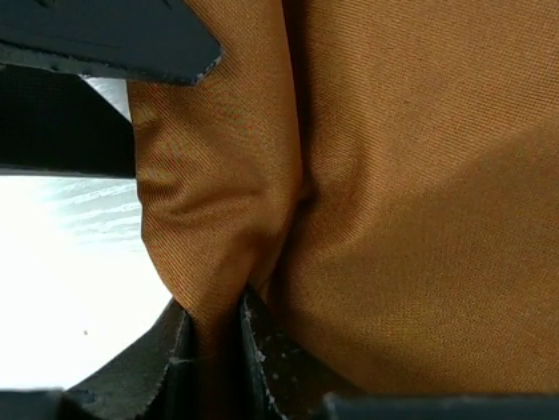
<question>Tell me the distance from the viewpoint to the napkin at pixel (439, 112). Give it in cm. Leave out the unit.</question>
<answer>13</answer>
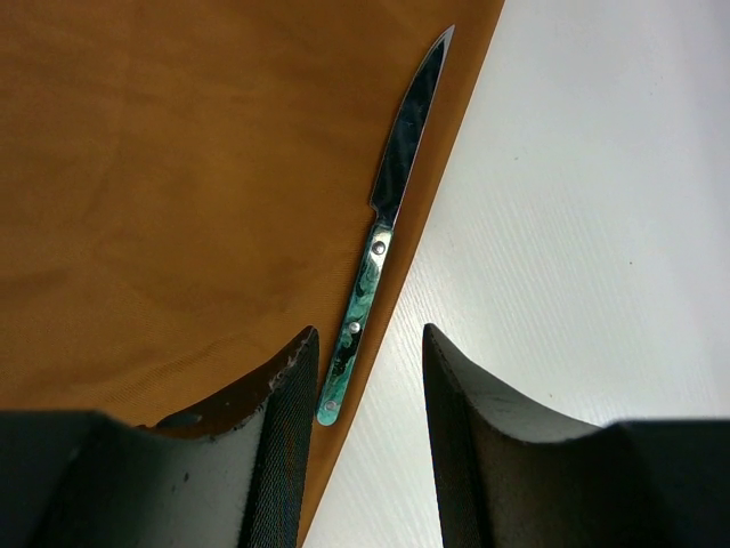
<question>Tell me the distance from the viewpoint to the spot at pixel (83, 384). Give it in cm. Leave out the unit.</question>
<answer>22</answer>
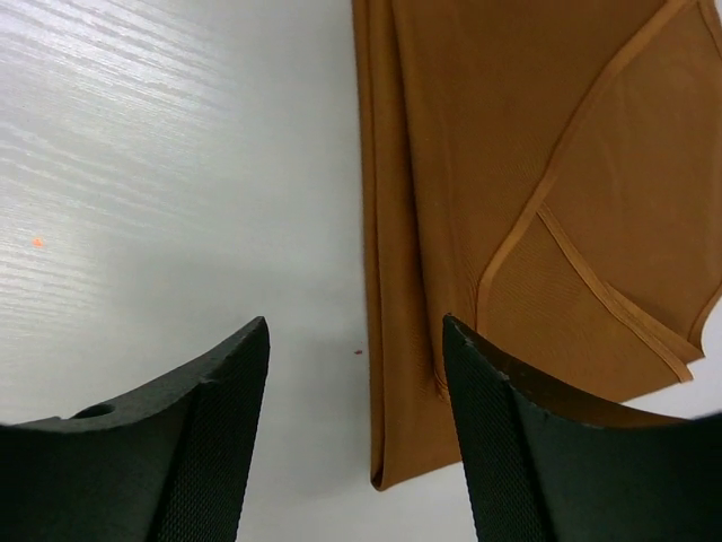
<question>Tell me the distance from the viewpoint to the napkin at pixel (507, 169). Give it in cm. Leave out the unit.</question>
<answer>21</answer>
